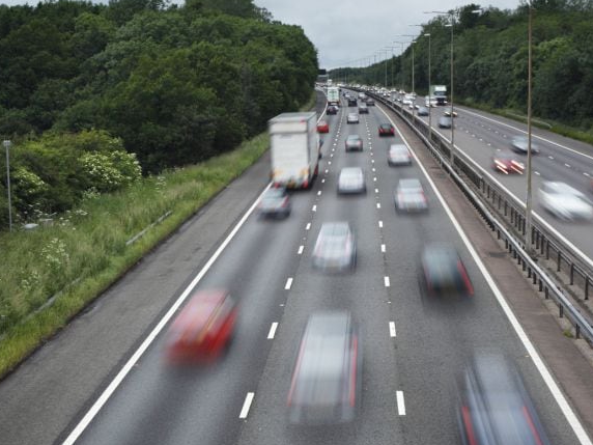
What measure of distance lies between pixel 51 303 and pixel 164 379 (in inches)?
321

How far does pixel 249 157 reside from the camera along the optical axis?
7095 cm

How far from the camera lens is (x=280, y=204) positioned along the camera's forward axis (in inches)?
1839

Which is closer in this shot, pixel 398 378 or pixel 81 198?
pixel 398 378

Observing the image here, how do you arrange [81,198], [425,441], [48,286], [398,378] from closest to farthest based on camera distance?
[425,441]
[398,378]
[48,286]
[81,198]

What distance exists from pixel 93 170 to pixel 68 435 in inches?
1604

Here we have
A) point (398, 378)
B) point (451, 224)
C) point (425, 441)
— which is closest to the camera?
point (425, 441)

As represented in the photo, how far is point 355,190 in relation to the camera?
52197 mm

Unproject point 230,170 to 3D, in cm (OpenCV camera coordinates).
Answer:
(-477, -378, 6259)

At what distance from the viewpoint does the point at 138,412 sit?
18902 millimetres

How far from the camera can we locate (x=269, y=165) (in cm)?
6895

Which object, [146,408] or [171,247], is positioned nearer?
[146,408]

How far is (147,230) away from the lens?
3980 cm

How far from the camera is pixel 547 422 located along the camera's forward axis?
17.1 m

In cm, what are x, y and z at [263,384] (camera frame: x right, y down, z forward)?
(-76, 380, 2032)

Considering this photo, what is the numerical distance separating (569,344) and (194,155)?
195 ft

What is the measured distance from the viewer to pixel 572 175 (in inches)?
2281

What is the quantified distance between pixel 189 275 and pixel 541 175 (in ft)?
110

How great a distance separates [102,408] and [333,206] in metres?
30.0

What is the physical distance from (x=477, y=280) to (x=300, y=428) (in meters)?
14.3

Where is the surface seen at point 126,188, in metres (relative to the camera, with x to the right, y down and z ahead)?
(-11.24, -2.29, 57.52)

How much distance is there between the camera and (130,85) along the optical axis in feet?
262

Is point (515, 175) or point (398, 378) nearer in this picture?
point (398, 378)
